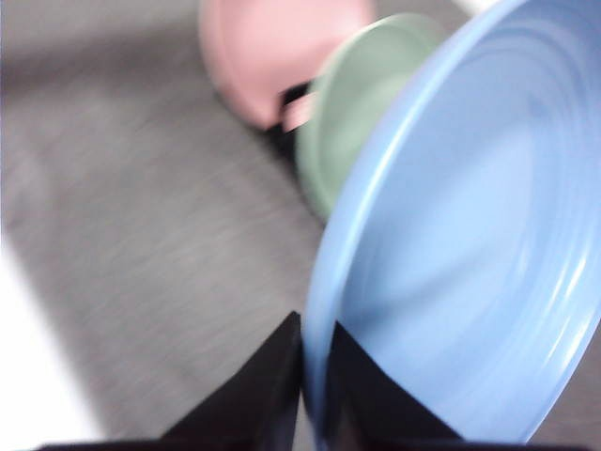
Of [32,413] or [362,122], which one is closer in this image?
[32,413]

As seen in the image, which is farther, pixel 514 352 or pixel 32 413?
pixel 32 413

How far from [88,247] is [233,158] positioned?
164mm

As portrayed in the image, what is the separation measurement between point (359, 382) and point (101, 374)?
0.960 ft

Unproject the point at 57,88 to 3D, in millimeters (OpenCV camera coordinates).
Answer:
(-251, -136, 427)

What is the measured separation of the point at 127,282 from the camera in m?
0.350

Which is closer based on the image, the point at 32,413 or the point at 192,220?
the point at 32,413

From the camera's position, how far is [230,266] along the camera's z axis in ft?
1.254

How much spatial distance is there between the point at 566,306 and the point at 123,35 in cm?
50.9

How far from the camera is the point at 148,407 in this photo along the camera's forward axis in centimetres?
31.0

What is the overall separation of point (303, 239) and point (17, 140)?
27.8cm

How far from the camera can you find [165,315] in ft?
1.134

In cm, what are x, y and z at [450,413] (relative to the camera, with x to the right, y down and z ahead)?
(6.0, 8.0, 17.8)

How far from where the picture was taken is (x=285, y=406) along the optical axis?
9.0cm

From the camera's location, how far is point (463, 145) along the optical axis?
0.151m

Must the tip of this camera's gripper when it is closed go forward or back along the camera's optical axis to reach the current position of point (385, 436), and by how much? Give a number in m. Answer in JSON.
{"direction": "back", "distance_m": 0.057}

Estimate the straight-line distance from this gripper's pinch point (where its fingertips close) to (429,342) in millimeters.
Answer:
71

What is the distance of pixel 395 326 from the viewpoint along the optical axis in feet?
0.522

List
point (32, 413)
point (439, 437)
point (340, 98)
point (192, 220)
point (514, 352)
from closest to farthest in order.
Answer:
point (439, 437), point (514, 352), point (32, 413), point (340, 98), point (192, 220)

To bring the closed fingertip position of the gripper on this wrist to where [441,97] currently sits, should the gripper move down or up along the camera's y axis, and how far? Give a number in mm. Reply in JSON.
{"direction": "up", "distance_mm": 69}

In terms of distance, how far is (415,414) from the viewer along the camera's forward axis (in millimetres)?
72

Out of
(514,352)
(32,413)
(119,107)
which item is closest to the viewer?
(514,352)

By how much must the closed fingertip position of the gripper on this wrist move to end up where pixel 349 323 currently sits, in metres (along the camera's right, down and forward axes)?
(0.013, 0.004, 0.018)

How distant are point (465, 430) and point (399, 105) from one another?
0.149 metres

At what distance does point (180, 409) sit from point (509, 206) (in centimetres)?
26.7

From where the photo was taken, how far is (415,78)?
0.319 feet

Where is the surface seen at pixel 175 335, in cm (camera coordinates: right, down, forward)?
(-10.6, 8.9, 33.9)
